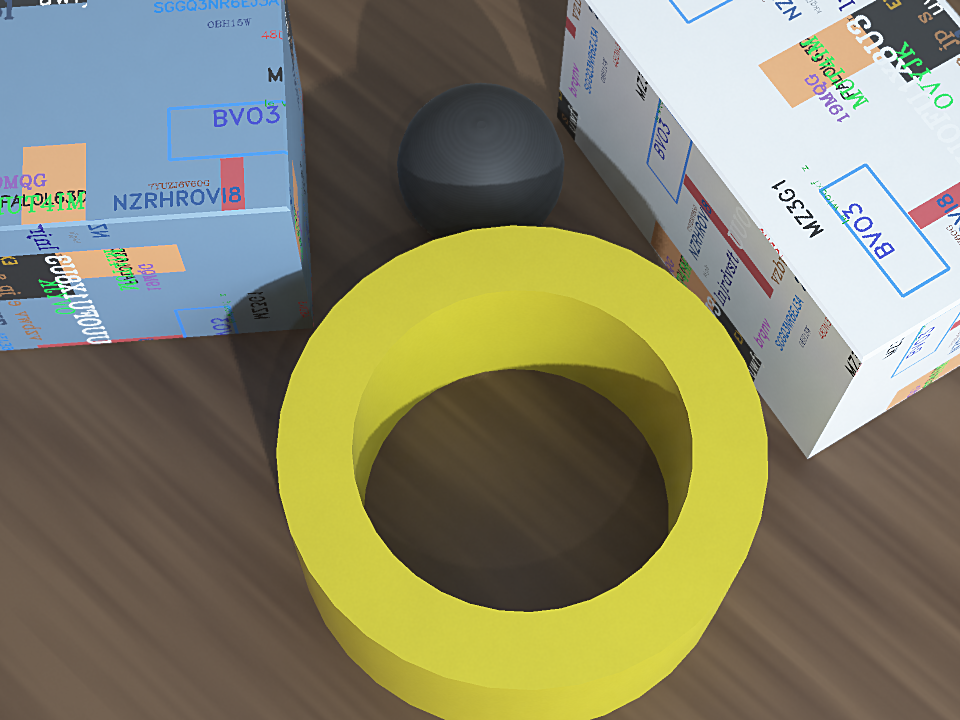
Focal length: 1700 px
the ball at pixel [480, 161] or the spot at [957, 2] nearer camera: The ball at pixel [480, 161]
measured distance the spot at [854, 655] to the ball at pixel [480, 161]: 5.9 inches
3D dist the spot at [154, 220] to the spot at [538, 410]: 4.4 inches
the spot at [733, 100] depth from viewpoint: 15.5 inches
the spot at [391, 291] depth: 15.5 inches
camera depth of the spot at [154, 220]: 15.0 inches
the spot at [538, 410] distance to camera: 17.1 inches
